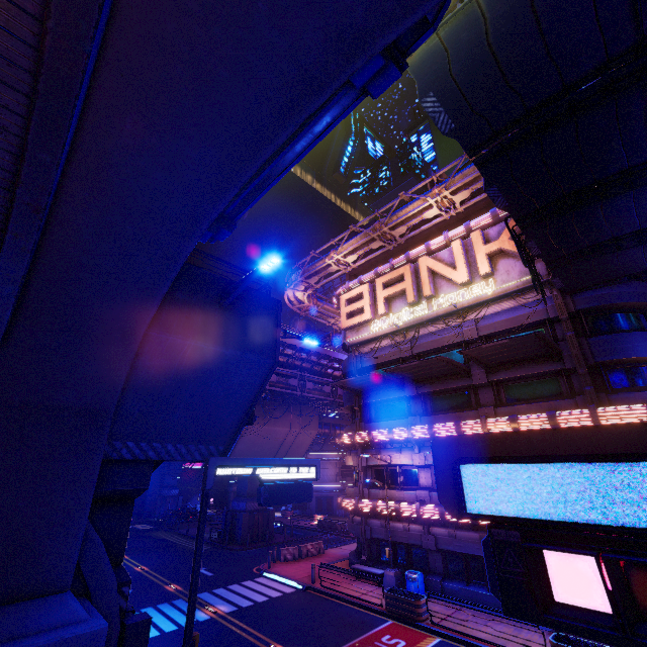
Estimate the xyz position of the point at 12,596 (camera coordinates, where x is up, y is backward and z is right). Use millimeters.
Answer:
(-5485, -6488, -6235)

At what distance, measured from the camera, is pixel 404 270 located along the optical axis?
2528 centimetres

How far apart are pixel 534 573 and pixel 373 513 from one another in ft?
75.1

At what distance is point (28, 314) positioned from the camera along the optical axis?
718cm

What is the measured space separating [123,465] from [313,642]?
38.5 feet

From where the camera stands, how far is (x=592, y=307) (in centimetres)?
1762

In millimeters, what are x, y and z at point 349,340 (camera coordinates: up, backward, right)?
(-1427, -27672, 2205)

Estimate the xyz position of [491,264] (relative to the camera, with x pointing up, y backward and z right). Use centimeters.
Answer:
(382, -2092, 1089)

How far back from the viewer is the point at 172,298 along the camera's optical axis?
408 inches

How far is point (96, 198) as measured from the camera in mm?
6156

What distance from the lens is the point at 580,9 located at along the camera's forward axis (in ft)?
22.3

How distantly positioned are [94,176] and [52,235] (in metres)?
1.67

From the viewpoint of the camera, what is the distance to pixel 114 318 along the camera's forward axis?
805 centimetres

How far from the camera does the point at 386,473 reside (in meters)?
23.8

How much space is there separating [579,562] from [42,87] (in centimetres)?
763

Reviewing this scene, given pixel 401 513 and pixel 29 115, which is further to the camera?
pixel 401 513

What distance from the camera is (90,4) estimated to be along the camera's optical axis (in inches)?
126

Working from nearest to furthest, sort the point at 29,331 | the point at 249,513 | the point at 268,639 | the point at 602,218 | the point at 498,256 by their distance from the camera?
the point at 29,331
the point at 602,218
the point at 268,639
the point at 498,256
the point at 249,513

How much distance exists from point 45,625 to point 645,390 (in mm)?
23168

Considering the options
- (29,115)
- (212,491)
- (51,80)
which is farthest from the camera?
(212,491)

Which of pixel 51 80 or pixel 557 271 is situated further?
pixel 557 271

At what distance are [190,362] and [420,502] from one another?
1741 cm

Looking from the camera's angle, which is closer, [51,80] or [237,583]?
[51,80]
